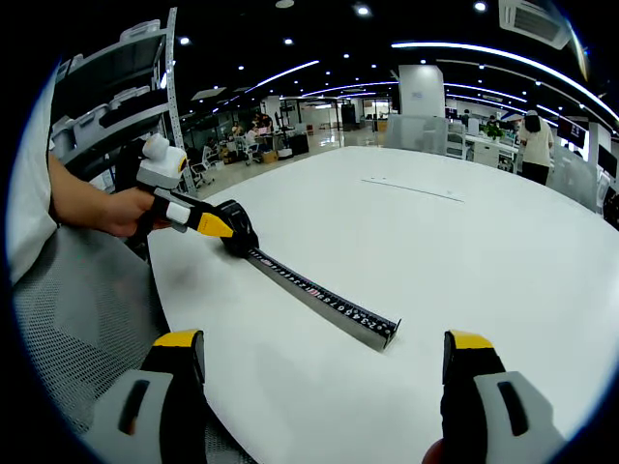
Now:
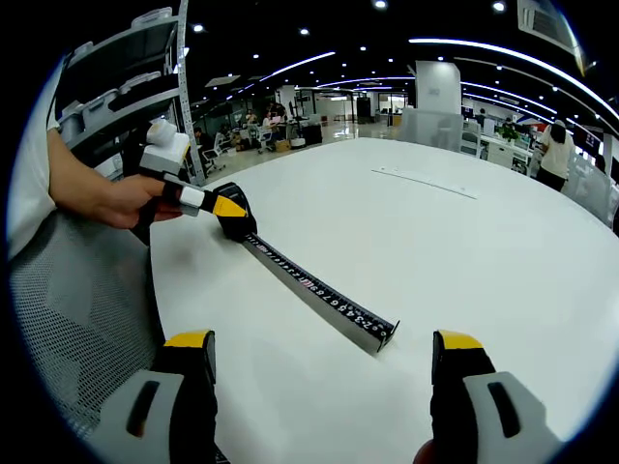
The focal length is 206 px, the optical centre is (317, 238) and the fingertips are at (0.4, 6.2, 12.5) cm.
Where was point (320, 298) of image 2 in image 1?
[327, 304]
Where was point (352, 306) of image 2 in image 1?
[357, 310]
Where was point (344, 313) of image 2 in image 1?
[351, 317]
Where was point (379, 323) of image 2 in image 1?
[382, 322]
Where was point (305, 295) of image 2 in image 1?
[312, 303]
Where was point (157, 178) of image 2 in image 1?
[150, 192]
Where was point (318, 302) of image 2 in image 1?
[326, 308]
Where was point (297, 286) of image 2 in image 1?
[304, 295]
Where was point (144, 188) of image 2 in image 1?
[137, 203]
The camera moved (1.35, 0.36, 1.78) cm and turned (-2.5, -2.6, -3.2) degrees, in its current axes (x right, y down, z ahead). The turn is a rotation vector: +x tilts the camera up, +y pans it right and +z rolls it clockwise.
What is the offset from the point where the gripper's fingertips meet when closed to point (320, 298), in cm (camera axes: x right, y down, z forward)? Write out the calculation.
Same point in image 1: (327, 304)
Lens distortion: small
Without the rotation = (327, 304) rotated by (2.5, 2.6, 3.2) degrees = (333, 295)
Parallax in x = 333 − 320 = 13 px
Pixels from centre = 333 − 317 = 16 px
Depth = (focal length × move right − pixels from centre × move ahead) ÷ parallax = (206 × 1.35 − 16 × 1.78) ÷ 13 = (278.1 − 28.48) ÷ 13 = 249.62 ÷ 13 = 19.2 cm
Right of the camera ≈ 0.3 cm
Down from the camera ≈ 5.8 cm
From the fingertips = (right, down, depth) − fingertips = (0.3, 5.8, 19.2) − (0.4, 6.2, 12.5) = (-0.1, -0.4, 6.7) cm
Is that point where the fingertips would close? no
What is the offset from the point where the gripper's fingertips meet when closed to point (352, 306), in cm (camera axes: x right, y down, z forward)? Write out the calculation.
Same point in image 1: (357, 310)
Lens distortion: too large to triangulate
Estimated depth ≈ 17.8 cm
Right of the camera ≈ 3.2 cm
Down from the camera ≈ 6.3 cm
From the fingertips = (right, down, depth) − fingertips = (3.2, 6.3, 17.8) − (0.4, 6.2, 12.5) = (2.8, 0.1, 5.3) cm
Is that point where the fingertips would close? no
